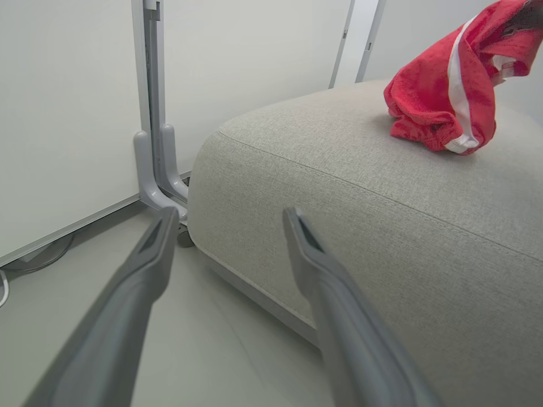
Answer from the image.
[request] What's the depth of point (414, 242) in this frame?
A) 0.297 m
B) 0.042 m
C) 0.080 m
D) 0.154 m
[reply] A
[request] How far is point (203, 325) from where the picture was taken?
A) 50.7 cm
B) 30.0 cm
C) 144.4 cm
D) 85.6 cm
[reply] A
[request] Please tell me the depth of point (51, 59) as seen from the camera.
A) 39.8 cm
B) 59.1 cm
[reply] A
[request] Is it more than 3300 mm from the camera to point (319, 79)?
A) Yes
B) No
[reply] B
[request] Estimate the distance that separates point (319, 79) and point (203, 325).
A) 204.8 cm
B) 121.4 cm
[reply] B
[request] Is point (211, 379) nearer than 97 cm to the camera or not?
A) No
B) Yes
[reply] B
